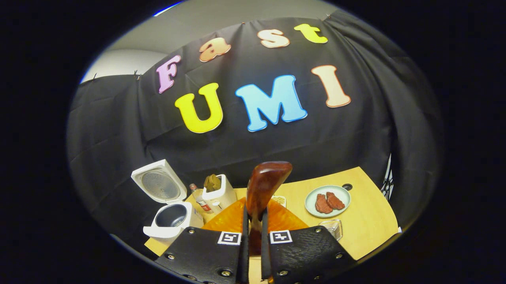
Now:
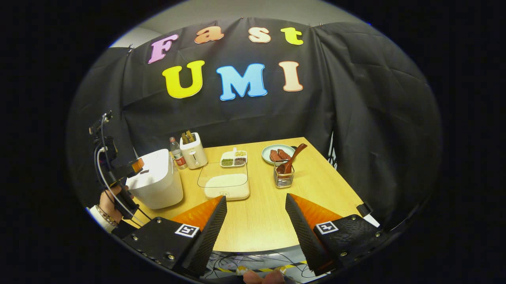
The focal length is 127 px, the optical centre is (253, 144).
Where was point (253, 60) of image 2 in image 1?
[278, 72]
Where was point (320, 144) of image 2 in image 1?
[377, 170]
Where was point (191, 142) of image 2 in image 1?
[215, 190]
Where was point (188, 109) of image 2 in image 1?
[213, 144]
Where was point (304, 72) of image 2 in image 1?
[346, 78]
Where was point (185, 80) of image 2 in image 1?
[202, 110]
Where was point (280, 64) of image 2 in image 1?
[313, 71]
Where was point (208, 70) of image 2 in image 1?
[226, 94]
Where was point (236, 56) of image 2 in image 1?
[255, 70]
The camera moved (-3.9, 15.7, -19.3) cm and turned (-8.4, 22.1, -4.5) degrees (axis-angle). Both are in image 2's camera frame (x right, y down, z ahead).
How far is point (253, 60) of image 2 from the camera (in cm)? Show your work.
Same point in image 1: (278, 72)
Lens distortion: too large to triangulate
Estimated depth ≈ 72.6 cm
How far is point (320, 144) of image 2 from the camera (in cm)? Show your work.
Same point in image 1: (377, 170)
Lens distortion: too large to triangulate
Estimated depth ≈ 96.6 cm
